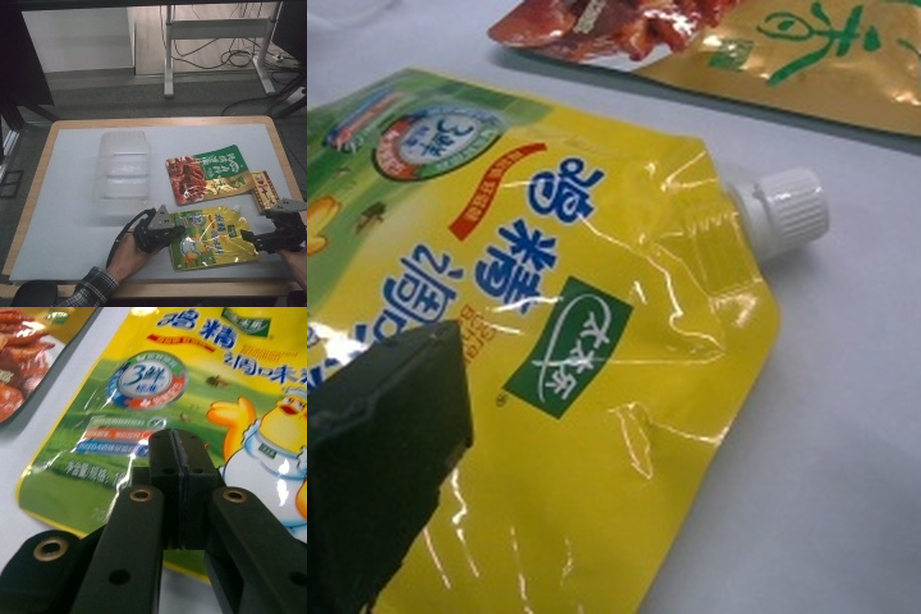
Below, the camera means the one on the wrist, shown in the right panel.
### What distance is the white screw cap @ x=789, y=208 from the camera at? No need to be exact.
14 cm from the camera.

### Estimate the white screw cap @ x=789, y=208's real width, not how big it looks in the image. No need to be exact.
Looks like 2 cm.

